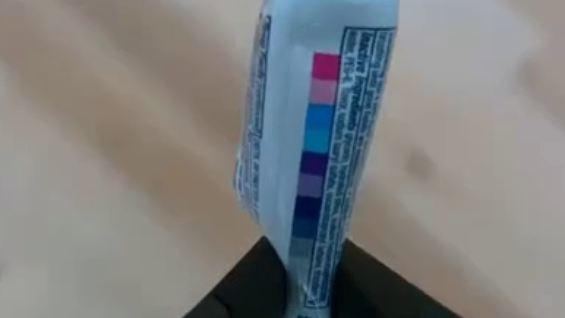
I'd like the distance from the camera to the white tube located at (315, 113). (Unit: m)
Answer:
0.078 metres
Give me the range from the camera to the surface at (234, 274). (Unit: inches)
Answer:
3.2 inches
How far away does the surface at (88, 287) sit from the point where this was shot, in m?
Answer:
0.244 metres
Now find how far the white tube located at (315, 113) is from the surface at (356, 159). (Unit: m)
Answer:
0.010 metres
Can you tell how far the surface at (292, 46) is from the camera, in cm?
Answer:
7.6 centimetres
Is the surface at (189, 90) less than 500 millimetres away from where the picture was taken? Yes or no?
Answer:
yes
